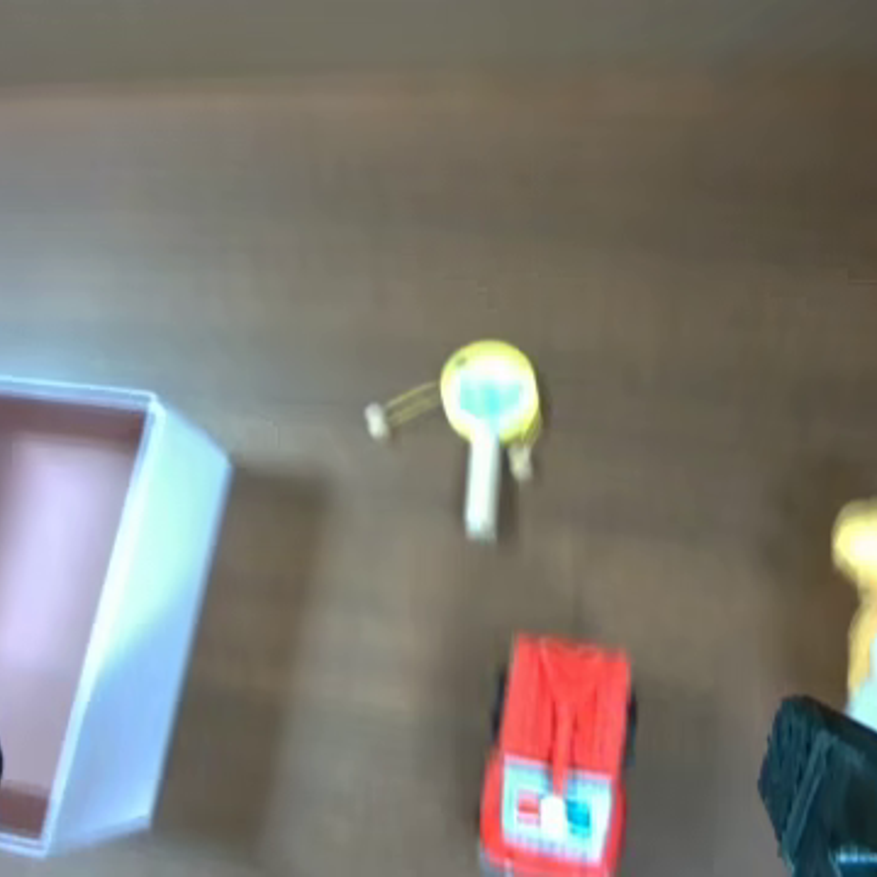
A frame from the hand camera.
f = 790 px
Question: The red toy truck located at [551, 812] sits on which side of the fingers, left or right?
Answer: right

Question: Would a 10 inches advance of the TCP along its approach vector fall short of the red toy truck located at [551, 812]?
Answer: no

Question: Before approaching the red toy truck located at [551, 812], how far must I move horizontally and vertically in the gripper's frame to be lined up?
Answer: right 2.3 inches / down 7.0 inches

